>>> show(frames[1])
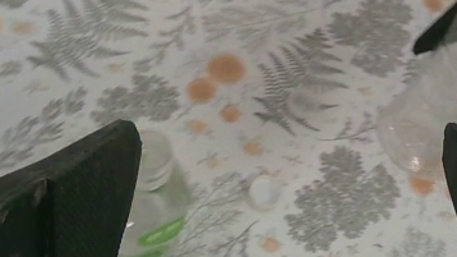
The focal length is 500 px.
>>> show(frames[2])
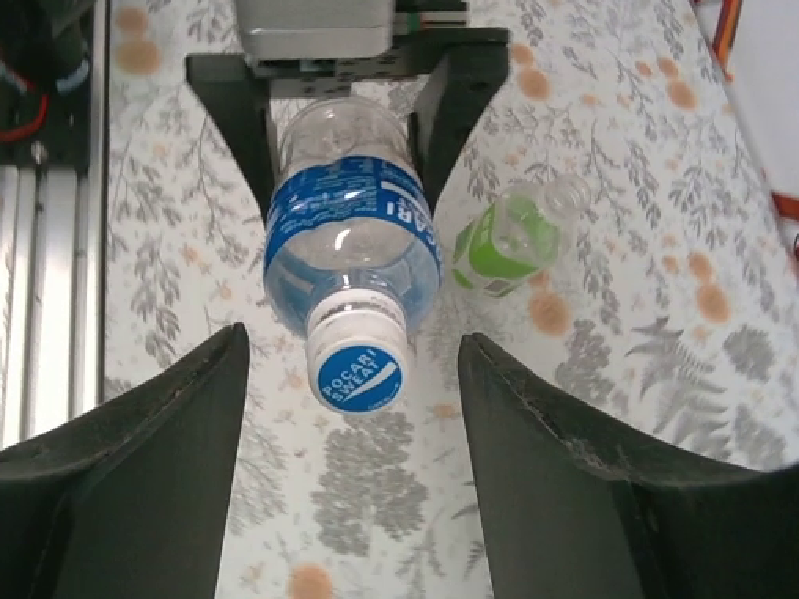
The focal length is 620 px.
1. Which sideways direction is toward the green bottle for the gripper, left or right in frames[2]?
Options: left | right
right
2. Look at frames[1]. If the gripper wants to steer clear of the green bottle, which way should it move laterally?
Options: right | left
right
